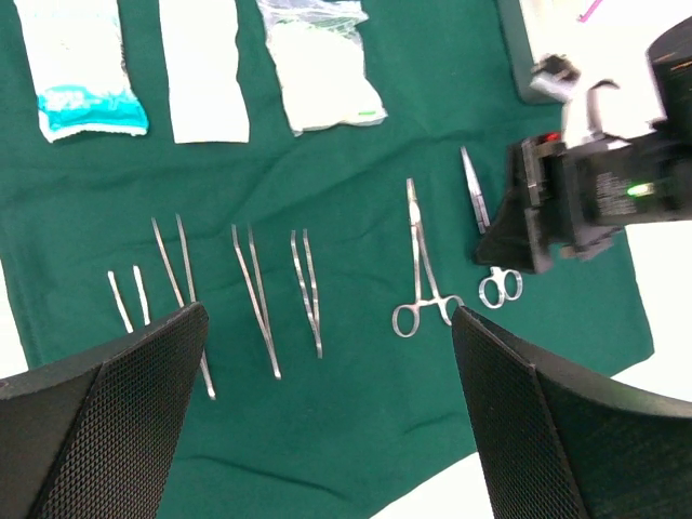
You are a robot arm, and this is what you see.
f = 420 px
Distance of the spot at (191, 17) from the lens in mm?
Roughly 306 millimeters.

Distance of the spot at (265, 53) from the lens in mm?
Roughly 331 millimeters.

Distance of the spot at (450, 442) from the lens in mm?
Roughly 379 millimeters.

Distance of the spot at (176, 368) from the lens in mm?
Roughly 122 millimeters.

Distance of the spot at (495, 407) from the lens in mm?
Roughly 106 millimeters.

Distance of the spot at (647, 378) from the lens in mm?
Roughly 512 millimeters.

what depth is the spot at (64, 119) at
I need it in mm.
260 millimeters from the camera.

